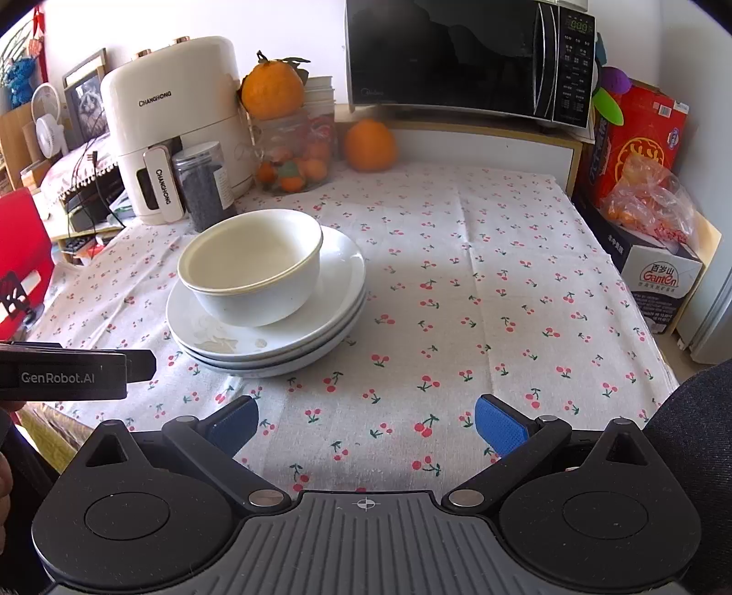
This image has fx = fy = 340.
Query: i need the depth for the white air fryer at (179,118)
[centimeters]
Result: 38.3 centimeters from the camera.
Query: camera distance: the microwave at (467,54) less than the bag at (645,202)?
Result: yes
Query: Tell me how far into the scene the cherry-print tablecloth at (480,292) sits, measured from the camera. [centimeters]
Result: It's 32.3 centimeters away.
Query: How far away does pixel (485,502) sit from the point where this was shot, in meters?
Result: I'd say 0.055 meters.
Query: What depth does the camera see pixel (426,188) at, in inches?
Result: It's 20.3 inches away.
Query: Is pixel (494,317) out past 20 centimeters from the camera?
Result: yes
